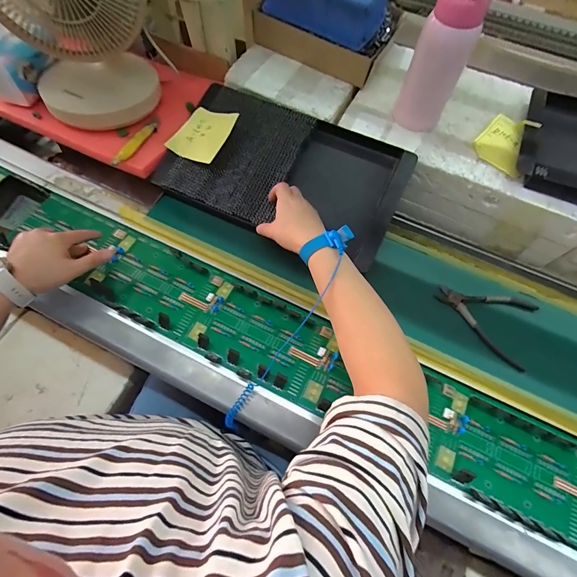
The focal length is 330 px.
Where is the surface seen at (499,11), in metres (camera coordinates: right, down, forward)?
(0.569, -0.746, 0.875)

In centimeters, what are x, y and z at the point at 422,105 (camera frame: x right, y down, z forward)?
(22.1, -30.2, 53.5)

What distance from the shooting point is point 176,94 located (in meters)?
0.59

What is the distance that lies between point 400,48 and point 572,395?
68.0 centimetres

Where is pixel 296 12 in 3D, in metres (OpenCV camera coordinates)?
(0.013, -0.475, 0.560)

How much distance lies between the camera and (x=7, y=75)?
503 millimetres

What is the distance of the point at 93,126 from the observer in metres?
0.53

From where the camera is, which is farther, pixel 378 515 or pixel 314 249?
pixel 314 249

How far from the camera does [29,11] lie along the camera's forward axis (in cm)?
42.0

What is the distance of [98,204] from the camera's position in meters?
0.52

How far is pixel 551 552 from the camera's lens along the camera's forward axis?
35.8 cm

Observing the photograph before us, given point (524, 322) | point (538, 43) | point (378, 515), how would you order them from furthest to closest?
point (538, 43) > point (524, 322) > point (378, 515)

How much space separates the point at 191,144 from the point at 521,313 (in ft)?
1.91

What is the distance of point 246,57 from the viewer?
0.60 metres

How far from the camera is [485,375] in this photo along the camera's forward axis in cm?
43.9

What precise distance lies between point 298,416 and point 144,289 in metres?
0.28

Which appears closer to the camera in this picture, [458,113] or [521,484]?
[521,484]

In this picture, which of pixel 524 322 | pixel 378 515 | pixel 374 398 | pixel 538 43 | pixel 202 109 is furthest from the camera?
pixel 538 43

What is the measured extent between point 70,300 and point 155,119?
33.6 cm

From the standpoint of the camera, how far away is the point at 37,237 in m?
0.41

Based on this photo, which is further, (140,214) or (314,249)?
(140,214)

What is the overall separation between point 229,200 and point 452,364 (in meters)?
0.40

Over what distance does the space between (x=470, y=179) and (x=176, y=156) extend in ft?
1.57
